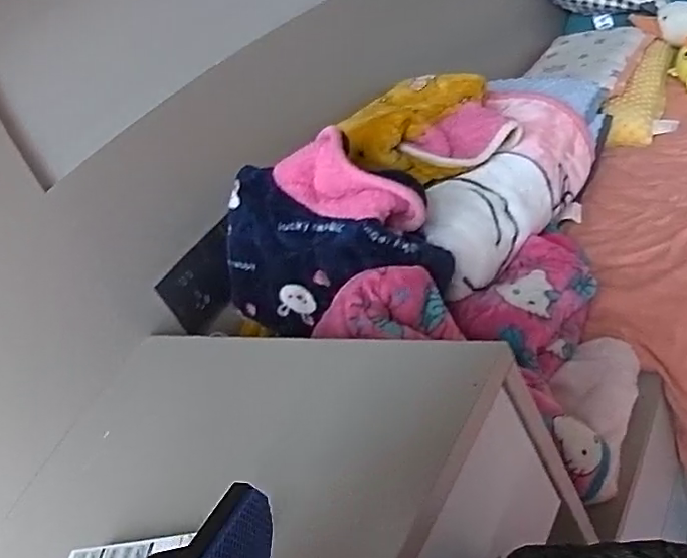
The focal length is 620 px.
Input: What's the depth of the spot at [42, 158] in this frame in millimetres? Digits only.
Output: 648
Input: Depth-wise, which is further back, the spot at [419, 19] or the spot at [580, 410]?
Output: spot at [419, 19]
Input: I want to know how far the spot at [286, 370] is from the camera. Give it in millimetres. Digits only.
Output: 514
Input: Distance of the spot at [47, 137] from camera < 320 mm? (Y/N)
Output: N
